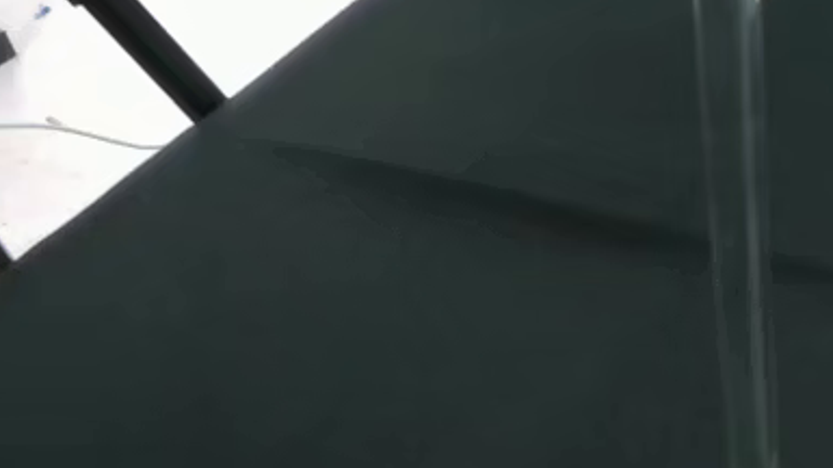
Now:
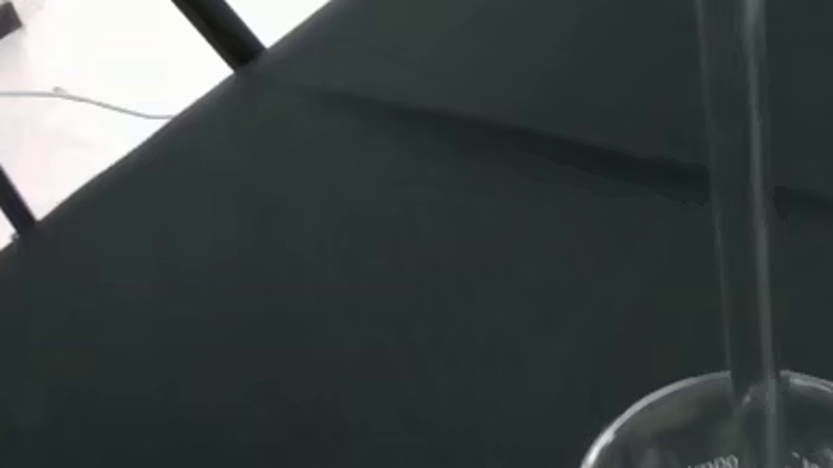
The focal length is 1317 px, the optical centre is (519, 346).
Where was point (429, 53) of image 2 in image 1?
[392, 104]
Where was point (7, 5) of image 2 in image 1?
[0, 35]
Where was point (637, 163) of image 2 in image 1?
[601, 223]
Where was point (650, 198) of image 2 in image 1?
[613, 260]
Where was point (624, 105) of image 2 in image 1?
[589, 159]
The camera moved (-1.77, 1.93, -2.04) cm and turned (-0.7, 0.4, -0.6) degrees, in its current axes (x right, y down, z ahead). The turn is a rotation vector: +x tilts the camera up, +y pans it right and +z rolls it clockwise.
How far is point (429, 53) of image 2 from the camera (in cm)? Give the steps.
Match in image 1: (392, 104)
Lens distortion: small
With the camera's turn undone = (392, 104) rotated by (0.7, -0.4, 0.6) degrees = (385, 86)
Parallax in x = 385 - 429 = -44 px
Pixels from centre = 385 - 519 = -134 px
Depth = (focal length × move right - pixels from centre × move ahead) / parallax = (1317 × (-1.77) - (-134) × (-2.04)) / (-44) = (-2331.09 - 273.36) / (-44) = -2604.45 / (-44) = 59.2 cm
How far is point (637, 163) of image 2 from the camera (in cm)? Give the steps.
Match in image 1: (601, 223)
Lens distortion: small
With the camera's turn undone = (601, 223) rotated by (0.7, -0.4, 0.6) degrees = (593, 208)
Parallax in y = 208 - 163 = 45 px
Pixels from centre = 208 - 346 = -138 px
Depth = (focal length × move down - pixels from centre × move ahead) / parallax = (1317 × 1.93 - (-138) × (-2.04)) / 45 = (2541.81 - 281.52) / 45 = 2260.29 / 45 = 50.2 cm
